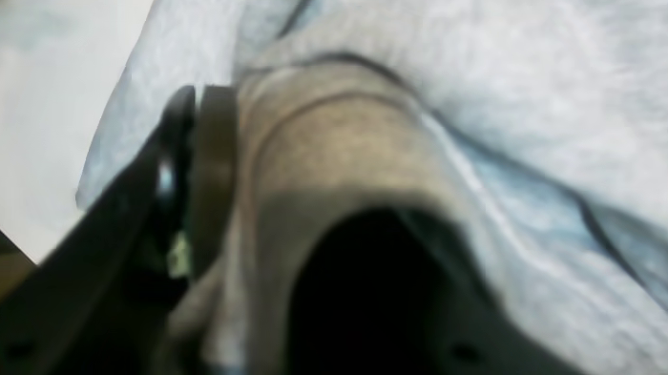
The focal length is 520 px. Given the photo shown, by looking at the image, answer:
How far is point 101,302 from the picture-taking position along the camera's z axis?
0.063m

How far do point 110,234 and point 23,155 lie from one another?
0.264m

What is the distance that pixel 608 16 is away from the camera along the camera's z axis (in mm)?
155

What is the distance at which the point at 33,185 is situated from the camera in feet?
0.937

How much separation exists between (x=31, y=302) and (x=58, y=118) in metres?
0.255

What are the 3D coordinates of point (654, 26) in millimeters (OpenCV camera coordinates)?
(85, -44, 156)

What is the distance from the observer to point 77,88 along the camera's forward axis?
273 millimetres

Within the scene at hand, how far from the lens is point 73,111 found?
274mm

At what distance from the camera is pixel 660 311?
160 mm

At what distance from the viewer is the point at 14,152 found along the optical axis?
291 millimetres

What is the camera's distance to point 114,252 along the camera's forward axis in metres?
0.071

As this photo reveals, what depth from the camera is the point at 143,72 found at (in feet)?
0.661

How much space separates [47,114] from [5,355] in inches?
10.70

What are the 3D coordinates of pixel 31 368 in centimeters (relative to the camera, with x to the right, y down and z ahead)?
(-3.2, 1.9, 5.1)

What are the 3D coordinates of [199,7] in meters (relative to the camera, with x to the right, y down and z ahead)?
(-0.052, -0.071, 0.196)
